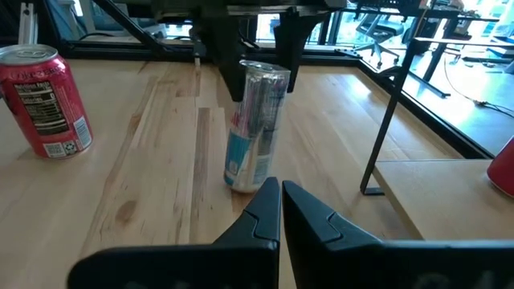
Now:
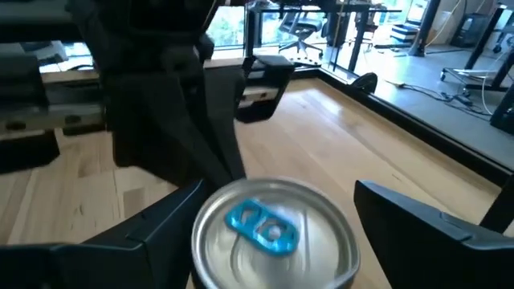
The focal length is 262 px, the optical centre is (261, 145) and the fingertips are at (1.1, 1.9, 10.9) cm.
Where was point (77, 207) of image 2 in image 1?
[174, 109]
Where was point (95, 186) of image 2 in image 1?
[184, 102]
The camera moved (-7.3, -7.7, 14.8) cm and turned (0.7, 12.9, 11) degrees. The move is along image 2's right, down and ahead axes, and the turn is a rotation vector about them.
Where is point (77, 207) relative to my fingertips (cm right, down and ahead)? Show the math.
Same point in image 1: (174, 109)
Lens distortion: small
Corrected for the turn = (174, 109) rotated by (-0.7, -12.9, -11) degrees = (97, 134)
Disparity in y = 134 - 207 = -73 px
Pixels from centre = 134 - 145 = -11 px
Depth = (focal length × move down - pixels from centre × move ahead) / disparity = (262 × (-7.7) - (-11) × 14.8) / (-73) = (-2017.4 - (-162.8)) / (-73) = -1854.6 / (-73) = 25.4 cm
Right of the camera ≈ -18.1 cm
Down from the camera ≈ 6.2 cm
Offset = (right, down, depth) - fingertips = (-18.1, 6.2, 25.4) - (1.1, 1.9, 10.9) = (-19.2, 4.3, 14.5) cm
Between the fingers? no
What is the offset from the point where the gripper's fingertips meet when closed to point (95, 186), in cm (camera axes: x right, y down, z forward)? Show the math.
Same point in image 1: (184, 102)
Lens distortion: small
Corrected for the turn = (184, 102) rotated by (-0.7, -12.9, -11) degrees = (107, 124)
Disparity in y = 124 - 186 = -62 px
Pixels from centre = 124 - 145 = -21 px
Depth = (focal length × move down - pixels from centre × move ahead) / disparity = (262 × (-7.7) - (-21) × 14.8) / (-62) = (-2017.4 - (-310.8)) / (-62) = -1706.6 / (-62) = 27.5 cm
Right of the camera ≈ -17.7 cm
Down from the camera ≈ 4.4 cm
Offset = (right, down, depth) - fingertips = (-17.7, 4.4, 27.5) - (1.1, 1.9, 10.9) = (-18.8, 2.5, 16.6) cm
Between the fingers? no
